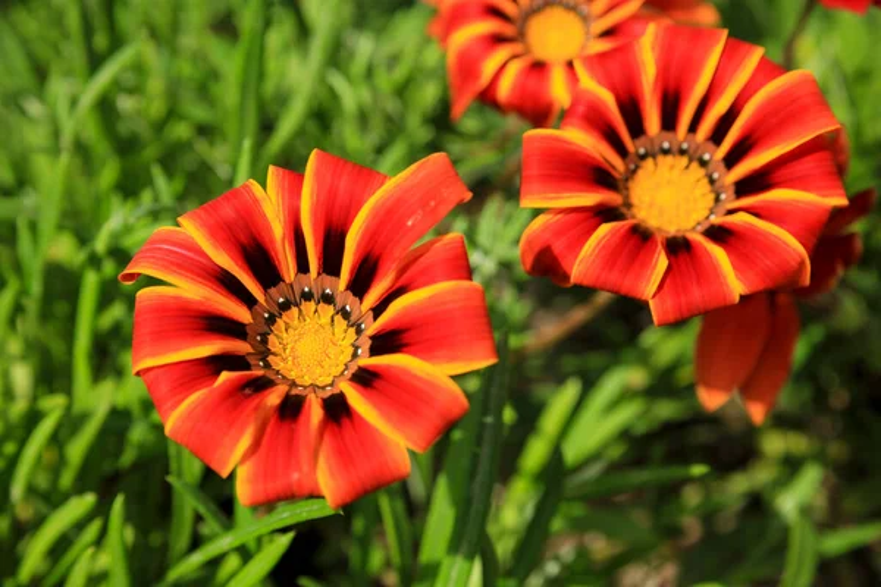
From the lens, the surface at <382, 279> is about twenty-eight centimetres away.
Seen from the camera, the dark ring of spots on petal base at <309, 335> lies at a depth of twenty-nine centimetres.
In this image, the depth of the red petal at <398, 223> is roughly twenty-eight centimetres.
The camera sees the gazania flower at <312, 327> at a depth of twenty-nine centimetres.
